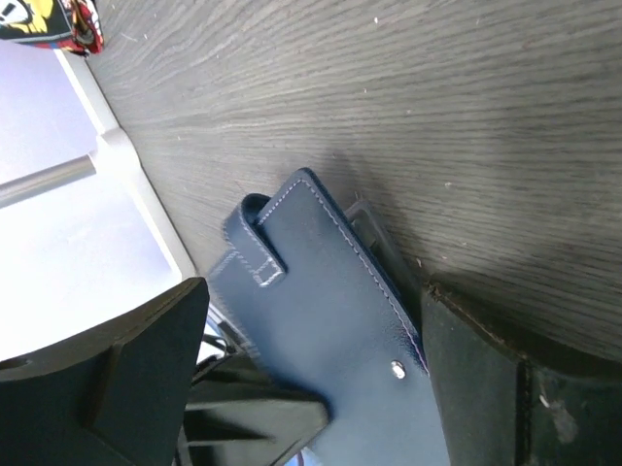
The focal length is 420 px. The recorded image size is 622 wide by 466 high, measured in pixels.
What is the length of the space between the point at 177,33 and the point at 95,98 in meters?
0.32

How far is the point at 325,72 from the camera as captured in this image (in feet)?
0.46

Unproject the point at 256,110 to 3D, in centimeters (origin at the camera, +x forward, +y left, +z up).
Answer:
(19.4, 2.5, 5.6)

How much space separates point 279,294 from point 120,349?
96mm

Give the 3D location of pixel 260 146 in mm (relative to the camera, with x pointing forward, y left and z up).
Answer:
(208, 24, 43)

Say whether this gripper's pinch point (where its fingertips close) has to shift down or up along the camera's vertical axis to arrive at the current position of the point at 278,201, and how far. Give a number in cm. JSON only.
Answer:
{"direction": "up", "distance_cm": 3.2}

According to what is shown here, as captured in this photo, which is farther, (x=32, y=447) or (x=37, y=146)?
(x=37, y=146)

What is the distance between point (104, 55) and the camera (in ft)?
1.31

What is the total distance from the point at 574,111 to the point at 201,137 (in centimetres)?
23.2

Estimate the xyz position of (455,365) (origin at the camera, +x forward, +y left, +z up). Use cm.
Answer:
(11.0, -3.8, -3.5)

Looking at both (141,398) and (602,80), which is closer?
(602,80)

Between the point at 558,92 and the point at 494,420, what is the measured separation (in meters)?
0.07

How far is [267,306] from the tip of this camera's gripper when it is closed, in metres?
0.04

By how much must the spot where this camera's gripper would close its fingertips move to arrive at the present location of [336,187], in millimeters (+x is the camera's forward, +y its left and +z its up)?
(19, -11, 38)

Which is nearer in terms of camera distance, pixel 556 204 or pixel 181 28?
pixel 556 204

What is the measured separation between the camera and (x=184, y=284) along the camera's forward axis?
5.33 inches

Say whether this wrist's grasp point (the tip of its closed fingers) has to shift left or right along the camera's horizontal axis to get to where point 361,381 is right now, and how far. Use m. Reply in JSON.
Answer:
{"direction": "right", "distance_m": 0.021}

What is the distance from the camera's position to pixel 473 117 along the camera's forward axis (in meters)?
0.10

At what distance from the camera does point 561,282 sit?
0.10 m

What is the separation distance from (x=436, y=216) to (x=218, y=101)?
0.15 meters

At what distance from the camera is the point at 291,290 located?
0.17 m

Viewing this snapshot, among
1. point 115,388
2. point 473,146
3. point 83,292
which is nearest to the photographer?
point 115,388

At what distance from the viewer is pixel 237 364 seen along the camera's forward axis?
0.23 metres

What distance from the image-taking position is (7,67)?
0.54 meters

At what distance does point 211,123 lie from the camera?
25.0 centimetres

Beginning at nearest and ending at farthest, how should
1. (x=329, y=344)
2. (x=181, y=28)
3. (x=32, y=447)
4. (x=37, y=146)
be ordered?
(x=32, y=447), (x=329, y=344), (x=181, y=28), (x=37, y=146)

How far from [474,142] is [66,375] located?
10.0cm
